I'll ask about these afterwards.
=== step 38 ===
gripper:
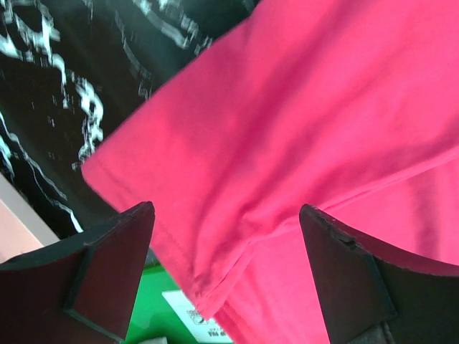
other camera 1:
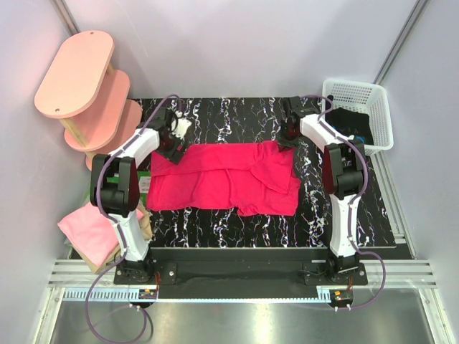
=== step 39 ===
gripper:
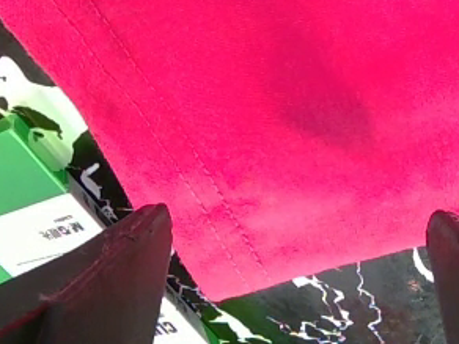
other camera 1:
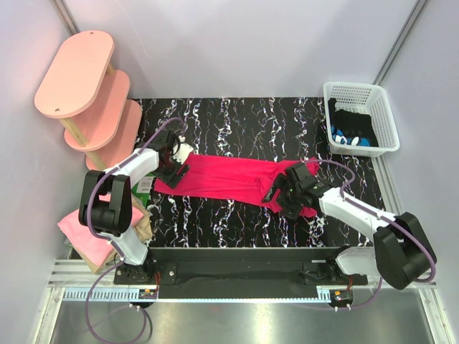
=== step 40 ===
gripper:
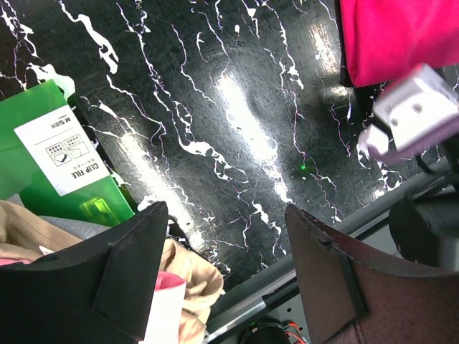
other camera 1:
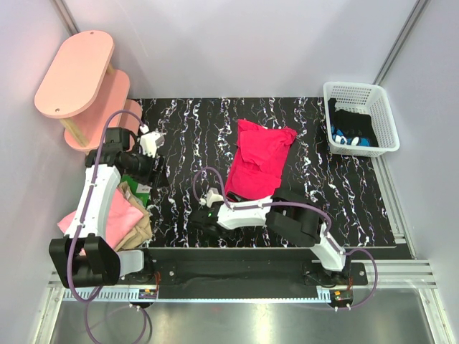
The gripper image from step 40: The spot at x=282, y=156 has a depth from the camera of 31.4 centimetres.
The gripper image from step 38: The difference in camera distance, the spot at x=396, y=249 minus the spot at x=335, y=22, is -5.9 centimetres.
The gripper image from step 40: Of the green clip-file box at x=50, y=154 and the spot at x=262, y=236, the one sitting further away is the spot at x=262, y=236.
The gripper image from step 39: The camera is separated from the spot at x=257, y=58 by 14.0 centimetres.
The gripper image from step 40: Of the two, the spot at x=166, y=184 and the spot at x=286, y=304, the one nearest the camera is the spot at x=166, y=184.
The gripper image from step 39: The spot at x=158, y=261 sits 14.3 centimetres from the camera.
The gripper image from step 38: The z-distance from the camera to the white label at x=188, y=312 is 26.1 centimetres.
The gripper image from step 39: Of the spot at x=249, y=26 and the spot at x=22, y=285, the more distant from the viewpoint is the spot at x=249, y=26.
